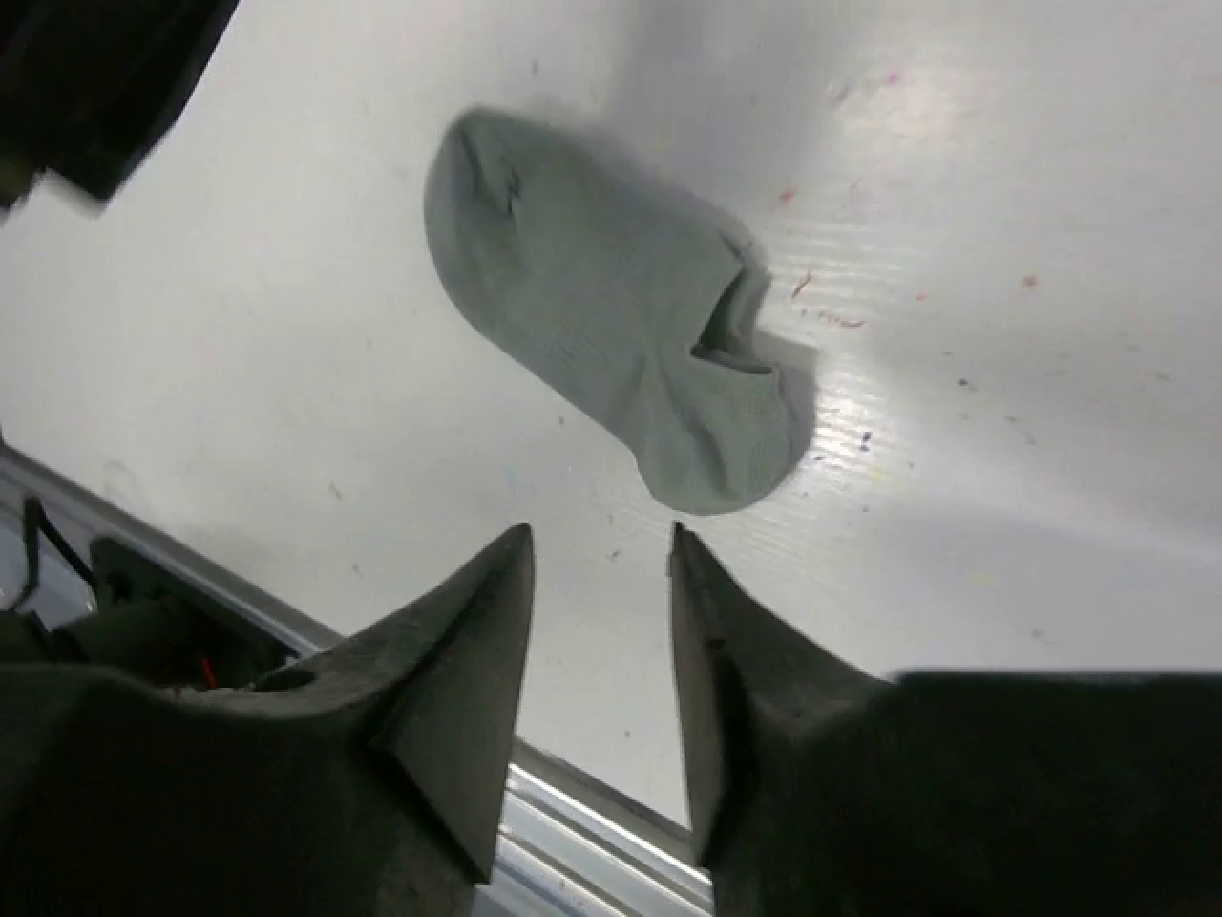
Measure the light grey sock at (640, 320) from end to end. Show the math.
Actual span ≈ 16.5 cm
Edge pixels: (445, 136), (791, 462)
Span in the image = √((791 − 445)² + (462 − 136)²) = 475 px
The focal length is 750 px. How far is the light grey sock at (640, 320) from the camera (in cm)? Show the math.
Distance from the camera = focal length × actual span ÷ span in the image = 750 × 16.5 ÷ 475 = 26.1 cm
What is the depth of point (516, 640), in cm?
13.5
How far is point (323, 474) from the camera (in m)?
0.380
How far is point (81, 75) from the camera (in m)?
0.128
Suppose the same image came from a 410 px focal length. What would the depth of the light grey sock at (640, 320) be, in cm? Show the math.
Distance from the camera = focal length × actual span ÷ span in the image = 410 × 16.5 ÷ 475 = 14.2 cm
